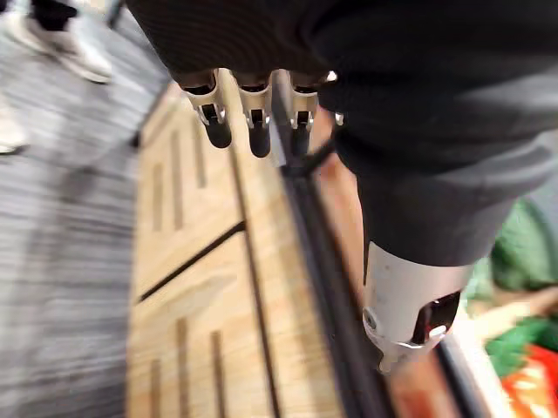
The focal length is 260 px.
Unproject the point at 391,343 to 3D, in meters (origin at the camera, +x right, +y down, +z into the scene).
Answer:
(0.032, 0.038, 0.080)

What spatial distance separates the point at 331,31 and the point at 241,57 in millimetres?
40

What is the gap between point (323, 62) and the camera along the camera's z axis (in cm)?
6.3

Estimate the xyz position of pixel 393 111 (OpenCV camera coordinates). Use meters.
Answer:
(0.022, -0.022, 0.054)

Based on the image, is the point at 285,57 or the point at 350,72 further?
the point at 285,57

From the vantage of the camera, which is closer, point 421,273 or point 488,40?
point 488,40

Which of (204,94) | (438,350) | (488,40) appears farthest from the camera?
(438,350)

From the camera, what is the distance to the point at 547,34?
0.129ft

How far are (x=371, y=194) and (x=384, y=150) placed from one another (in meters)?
0.012

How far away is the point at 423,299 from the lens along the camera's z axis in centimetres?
6.8

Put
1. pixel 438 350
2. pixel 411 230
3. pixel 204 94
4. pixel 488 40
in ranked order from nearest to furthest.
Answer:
pixel 488 40 → pixel 411 230 → pixel 204 94 → pixel 438 350

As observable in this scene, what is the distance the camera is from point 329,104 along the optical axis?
7.2 cm

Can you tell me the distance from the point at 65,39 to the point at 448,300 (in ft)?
4.038

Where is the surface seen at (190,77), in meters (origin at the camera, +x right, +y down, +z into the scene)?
(-0.038, -0.054, 0.101)

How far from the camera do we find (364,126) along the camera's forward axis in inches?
2.44

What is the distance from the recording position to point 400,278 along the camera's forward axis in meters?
0.067

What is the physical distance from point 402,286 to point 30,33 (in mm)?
1249

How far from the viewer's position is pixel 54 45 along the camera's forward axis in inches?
32.55

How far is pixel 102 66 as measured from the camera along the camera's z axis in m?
0.882

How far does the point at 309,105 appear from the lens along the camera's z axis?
0.149 metres

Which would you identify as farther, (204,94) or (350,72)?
(204,94)

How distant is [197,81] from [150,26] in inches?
1.33
